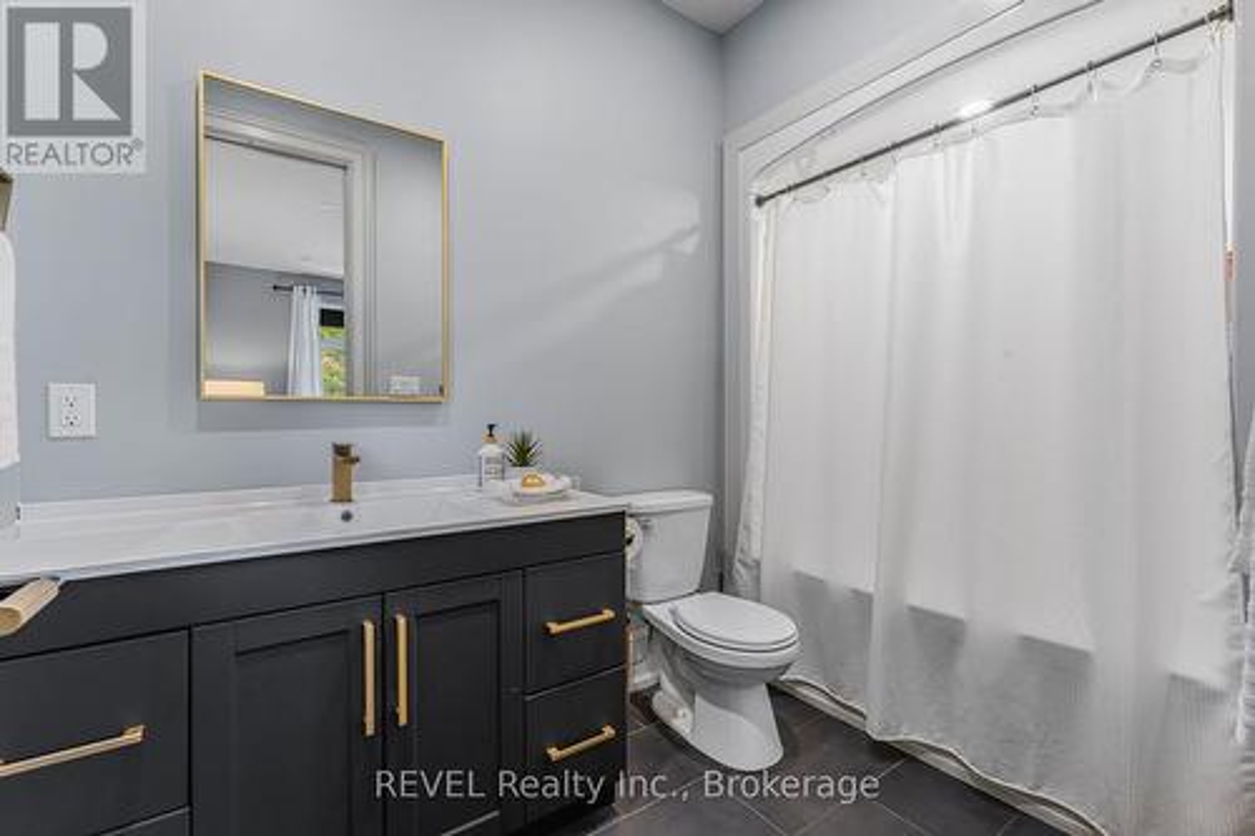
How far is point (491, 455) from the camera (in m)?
1.892
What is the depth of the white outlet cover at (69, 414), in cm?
136.4
